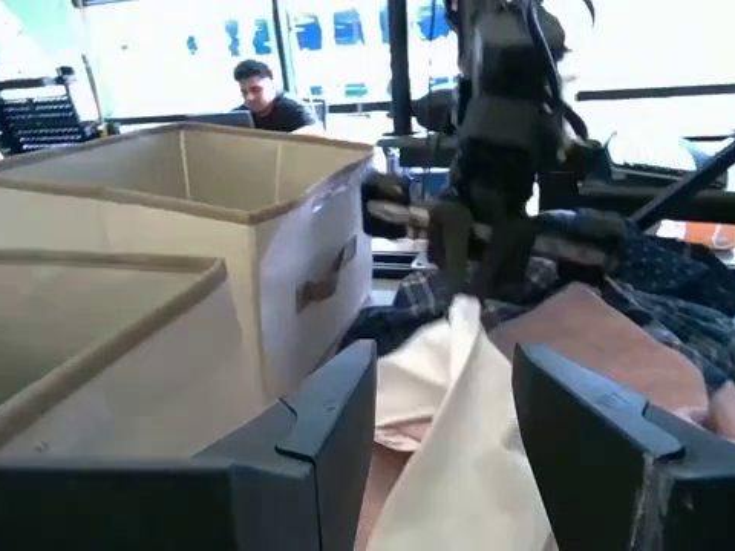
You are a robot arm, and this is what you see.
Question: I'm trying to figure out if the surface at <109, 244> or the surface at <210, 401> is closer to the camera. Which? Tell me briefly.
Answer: It looks like the surface at <210, 401> is nearer.

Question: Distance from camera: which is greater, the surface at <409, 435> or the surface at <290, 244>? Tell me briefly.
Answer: I think the surface at <290, 244>.

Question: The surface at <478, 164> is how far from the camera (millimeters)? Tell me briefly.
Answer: Roughly 335 millimeters.

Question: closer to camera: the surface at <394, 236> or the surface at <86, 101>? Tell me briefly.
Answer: The surface at <394, 236>, by the look of it.

